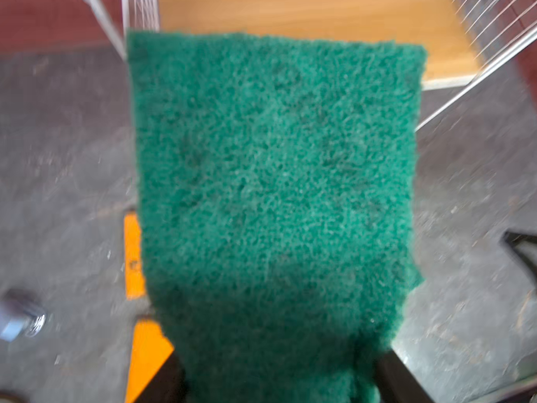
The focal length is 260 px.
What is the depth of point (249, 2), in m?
0.248
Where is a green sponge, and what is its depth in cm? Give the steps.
Location: (275, 124)
Opposite edges: (140, 224), (410, 229)
Size in the image = √((410 − 140)² + (229 − 224)²) = 270 px
Actual size ≈ 6.8 cm
Depth = focal length × actual size ÷ size in the image = 260 × 6.8 ÷ 270 = 6.5 cm
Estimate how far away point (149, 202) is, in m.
0.062
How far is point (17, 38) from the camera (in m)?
0.481
